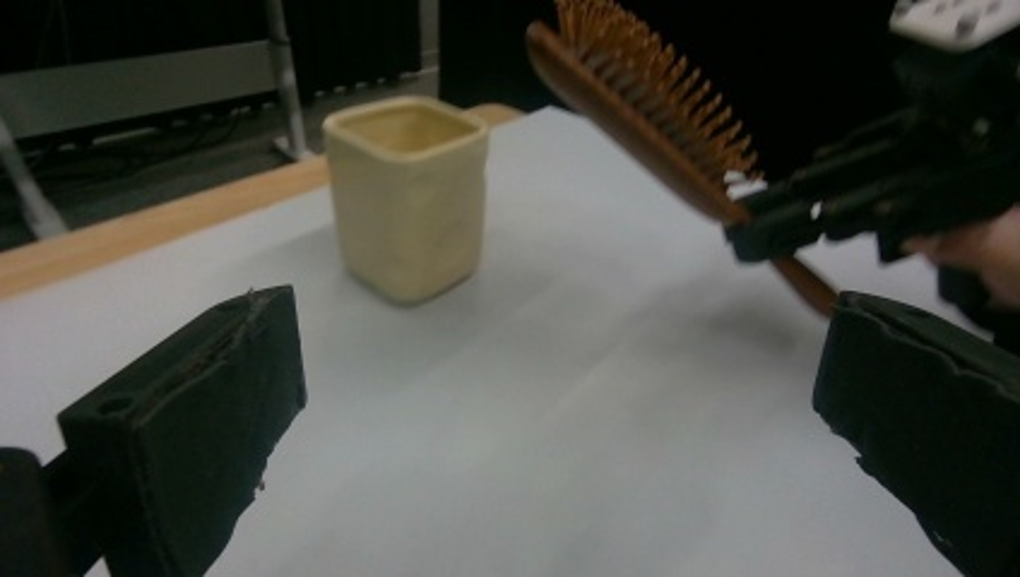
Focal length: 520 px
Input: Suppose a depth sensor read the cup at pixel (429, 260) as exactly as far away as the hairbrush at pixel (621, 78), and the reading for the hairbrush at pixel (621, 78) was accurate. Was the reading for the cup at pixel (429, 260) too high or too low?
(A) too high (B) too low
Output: (B)
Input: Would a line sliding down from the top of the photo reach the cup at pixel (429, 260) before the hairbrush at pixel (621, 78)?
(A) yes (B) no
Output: (B)
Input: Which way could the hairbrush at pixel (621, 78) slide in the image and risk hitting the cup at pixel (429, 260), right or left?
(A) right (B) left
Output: (B)
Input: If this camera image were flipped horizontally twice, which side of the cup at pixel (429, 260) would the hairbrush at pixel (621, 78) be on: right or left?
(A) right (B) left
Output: (A)
